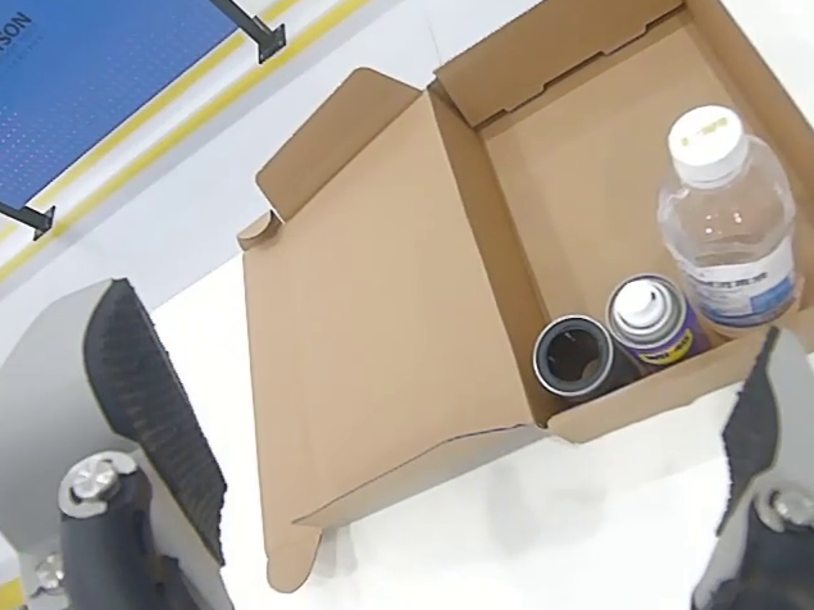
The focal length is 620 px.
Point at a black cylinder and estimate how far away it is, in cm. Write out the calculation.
Pixel: (576, 355)
Edges: (548, 327), (606, 392)
Apparent span = sqrt((606 - 548)^2 + (392 - 327)^2) = 87 px
True span: about 5.4 cm
Distance from the camera = focal length * true span / apparent span = 620 * 5.4 / 87 = 38.5 cm
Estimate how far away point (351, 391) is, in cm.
48.4
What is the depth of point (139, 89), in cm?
248.0
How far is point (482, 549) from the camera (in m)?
0.436
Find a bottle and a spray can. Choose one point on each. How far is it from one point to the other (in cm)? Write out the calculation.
Bottle: pixel (724, 204), depth: about 26.9 cm
Spray can: pixel (650, 317), depth: about 32.2 cm
Difference in the image plane: about 5.3 cm
Depth difference = 32.2 - 26.9 = 5.3 cm
Straight-line distance = sqrt(difference in the image plane^2 + depth difference^2) = sqrt(5.3^2 + 5.3^2) = 7.5 cm
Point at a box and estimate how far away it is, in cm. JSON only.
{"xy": [473, 209], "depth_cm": 46.6}
